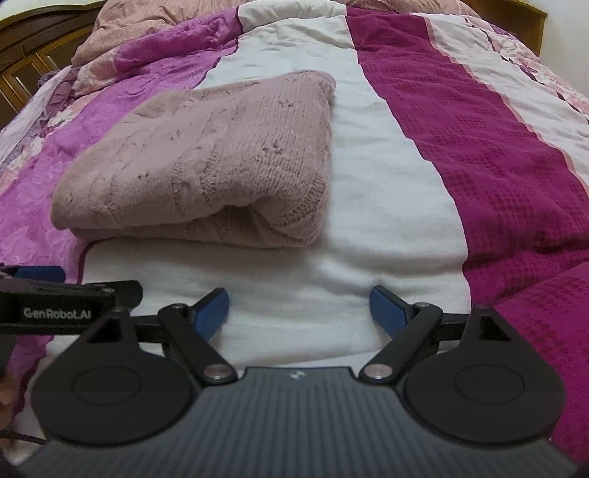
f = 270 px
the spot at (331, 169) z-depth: 20.2 centimeters
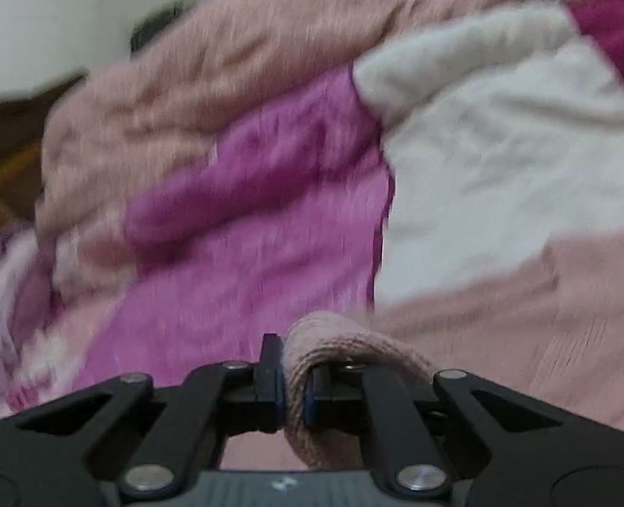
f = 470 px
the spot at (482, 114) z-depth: 44.1 centimeters
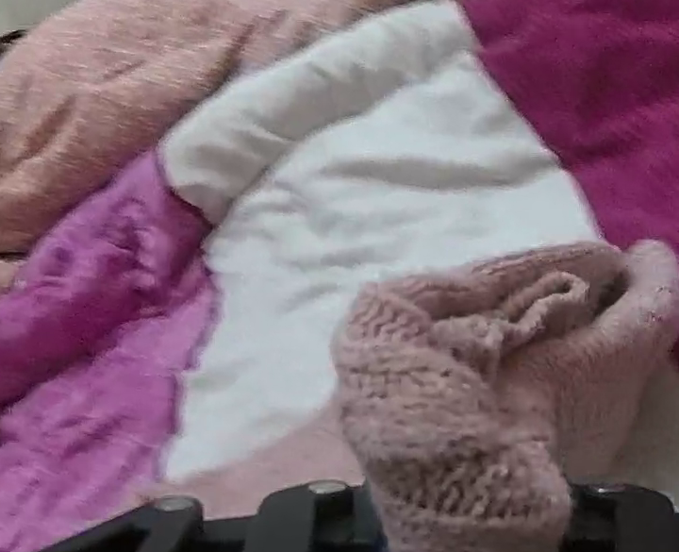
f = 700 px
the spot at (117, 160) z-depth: 72.5 centimeters
